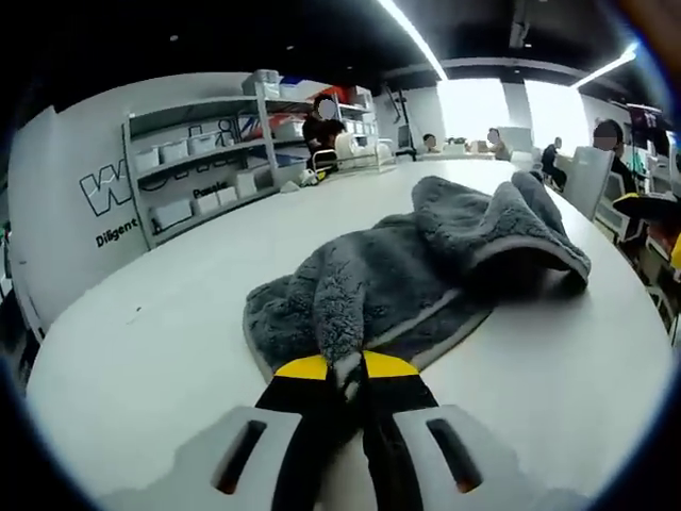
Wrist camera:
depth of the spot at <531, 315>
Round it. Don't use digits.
eleven centimetres
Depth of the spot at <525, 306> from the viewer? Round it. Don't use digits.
thirteen centimetres
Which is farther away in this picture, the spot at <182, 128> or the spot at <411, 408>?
the spot at <182, 128>
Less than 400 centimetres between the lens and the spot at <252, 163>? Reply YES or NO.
YES
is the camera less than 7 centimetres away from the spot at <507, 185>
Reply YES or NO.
NO
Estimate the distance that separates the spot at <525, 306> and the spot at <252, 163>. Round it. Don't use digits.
three hundred fifteen centimetres
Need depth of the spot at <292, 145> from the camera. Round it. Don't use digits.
three hundred fourteen centimetres
